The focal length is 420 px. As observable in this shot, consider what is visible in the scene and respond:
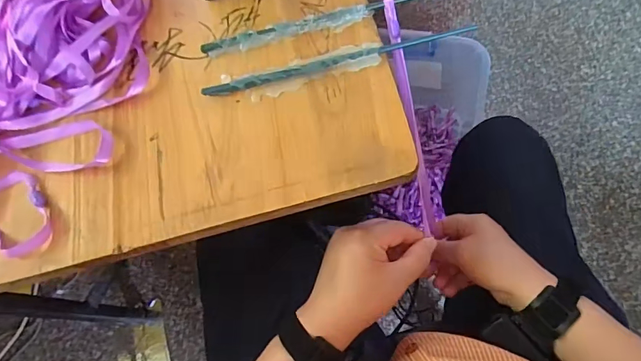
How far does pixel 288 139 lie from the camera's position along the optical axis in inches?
13.39

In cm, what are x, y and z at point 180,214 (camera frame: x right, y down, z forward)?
(-10.4, 2.6, 33.3)

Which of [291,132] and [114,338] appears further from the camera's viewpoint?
[114,338]

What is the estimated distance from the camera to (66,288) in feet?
3.734

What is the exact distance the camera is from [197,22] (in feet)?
1.326

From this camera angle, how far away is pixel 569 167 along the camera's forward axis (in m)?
0.992

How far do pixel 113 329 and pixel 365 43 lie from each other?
1039 mm

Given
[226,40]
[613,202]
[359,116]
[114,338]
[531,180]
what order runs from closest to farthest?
[359,116] → [226,40] → [531,180] → [613,202] → [114,338]

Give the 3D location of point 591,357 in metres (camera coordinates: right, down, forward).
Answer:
(0.227, 0.148, 0.327)

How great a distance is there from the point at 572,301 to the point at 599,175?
0.787 m

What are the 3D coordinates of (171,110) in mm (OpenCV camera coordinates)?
(-125, -60, 374)

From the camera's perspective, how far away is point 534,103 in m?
1.077

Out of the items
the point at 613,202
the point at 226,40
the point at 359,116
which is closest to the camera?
the point at 359,116

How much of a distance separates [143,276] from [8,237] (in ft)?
2.668

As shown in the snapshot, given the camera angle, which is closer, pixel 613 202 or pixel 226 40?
pixel 226 40

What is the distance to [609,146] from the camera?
0.985 metres

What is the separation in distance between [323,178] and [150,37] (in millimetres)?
225

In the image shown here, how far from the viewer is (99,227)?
345 millimetres

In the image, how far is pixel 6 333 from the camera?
1137 millimetres

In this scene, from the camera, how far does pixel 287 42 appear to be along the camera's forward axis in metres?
0.374

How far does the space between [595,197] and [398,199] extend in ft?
1.609

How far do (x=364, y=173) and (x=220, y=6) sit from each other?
8.86 inches

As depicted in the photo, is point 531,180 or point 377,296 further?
point 531,180
